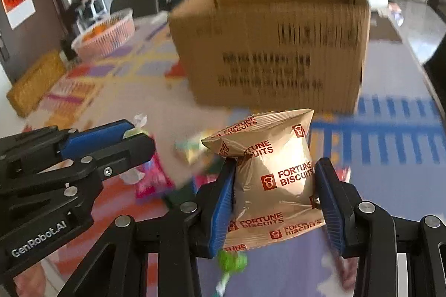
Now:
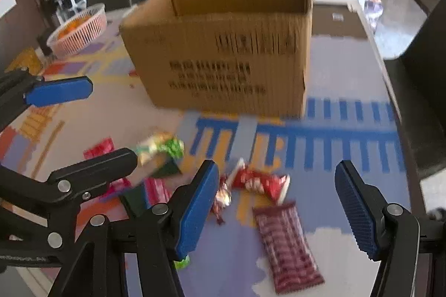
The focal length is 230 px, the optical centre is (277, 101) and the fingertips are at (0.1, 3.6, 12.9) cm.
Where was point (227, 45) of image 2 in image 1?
[289, 36]
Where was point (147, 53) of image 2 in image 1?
[198, 44]
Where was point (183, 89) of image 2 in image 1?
[234, 86]
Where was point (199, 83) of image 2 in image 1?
[253, 78]
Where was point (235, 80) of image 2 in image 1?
[293, 74]
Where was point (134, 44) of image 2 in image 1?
[184, 35]
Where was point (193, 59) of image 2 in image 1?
[250, 51]
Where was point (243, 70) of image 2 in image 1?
[303, 63]
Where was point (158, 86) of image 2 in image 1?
[205, 83]
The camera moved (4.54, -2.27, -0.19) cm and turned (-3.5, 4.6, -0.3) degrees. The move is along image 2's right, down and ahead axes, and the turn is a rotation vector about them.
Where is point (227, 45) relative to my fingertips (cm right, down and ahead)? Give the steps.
Same point in image 1: (289, 36)
Lens distortion: small
With the camera's turn undone = (289, 36) rotated by (3.5, -4.6, 0.3) degrees = (271, 21)
Disparity in x = 271 − 227 = 44 px
Pixels from centre = 271 − 277 = -6 px
Depth = (focal length × move right − pixels from centre × move ahead) ÷ disparity = (230 × 4.54 − (-6) × (-0.19)) ÷ 44 = (1044.2 − 1.14) ÷ 44 = 1043.06 ÷ 44 = 23.7 cm
Right of the camera ≈ -5.3 cm
Down from the camera ≈ -6.0 cm
From the fingertips = (right, down, depth) − fingertips = (-5.3, -6.0, 23.7) − (0.1, 3.6, 12.9) = (-5.4, -9.6, 10.8) cm
Would the fingertips close on that exact spot? no
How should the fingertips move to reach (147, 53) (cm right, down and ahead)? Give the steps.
Same point in image 1: (198, 44)
Lens distortion: too large to triangulate
Depth by eye ≈ 24.4 cm
Right of the camera ≈ -15.8 cm
Down from the camera ≈ -6.0 cm
From the fingertips = (right, down, depth) − fingertips = (-15.8, -6.0, 24.4) − (0.1, 3.6, 12.9) = (-15.9, -9.6, 11.5) cm
Would the fingertips close on that exact spot? no
